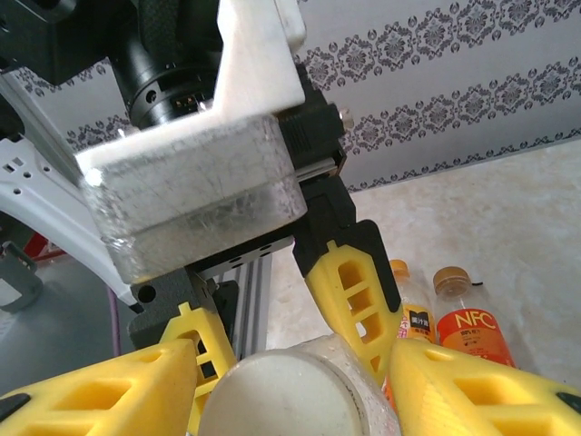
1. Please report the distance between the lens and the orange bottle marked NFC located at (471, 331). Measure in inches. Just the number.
13.1
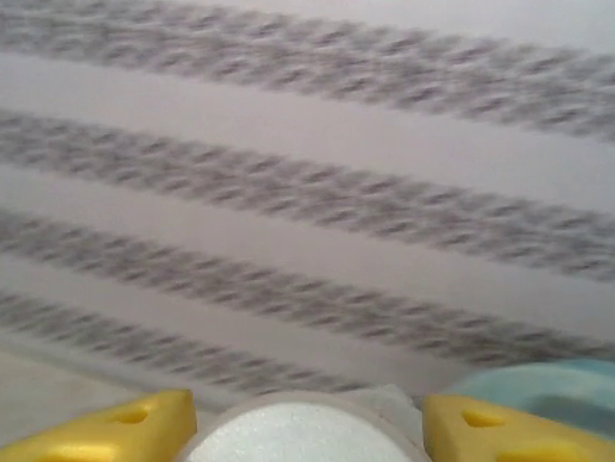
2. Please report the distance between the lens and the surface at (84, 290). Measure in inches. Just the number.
27.7
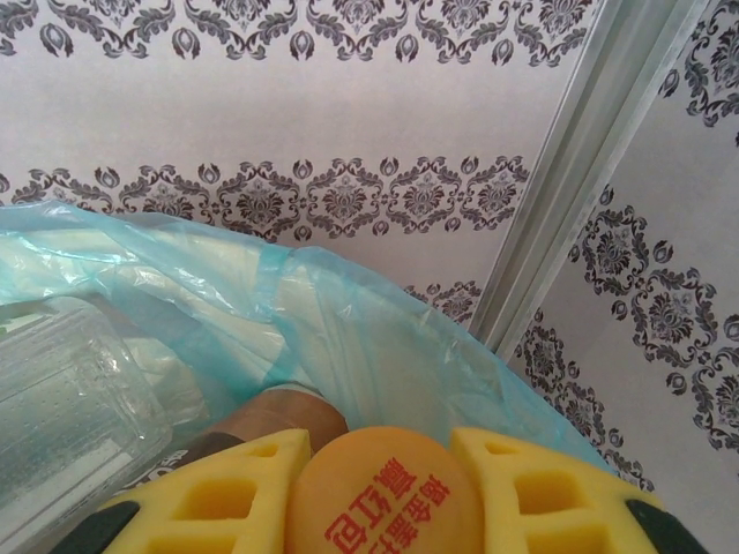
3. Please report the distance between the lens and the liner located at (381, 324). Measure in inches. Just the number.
5.6
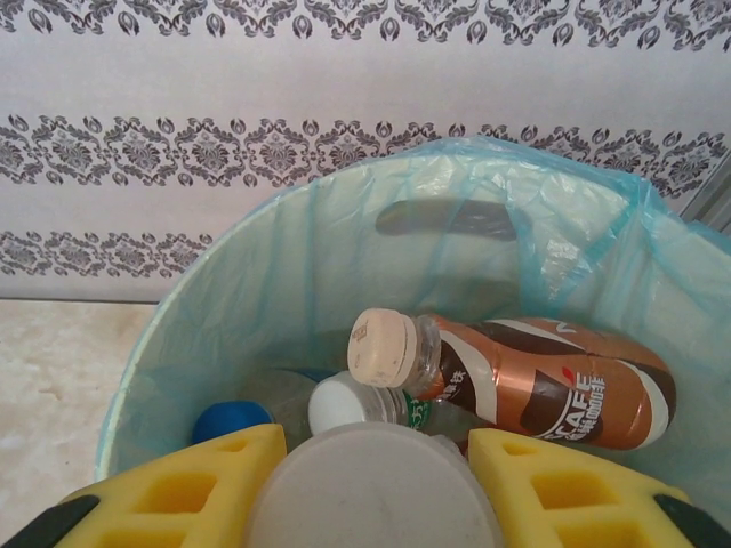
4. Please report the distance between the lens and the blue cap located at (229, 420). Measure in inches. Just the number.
7.7
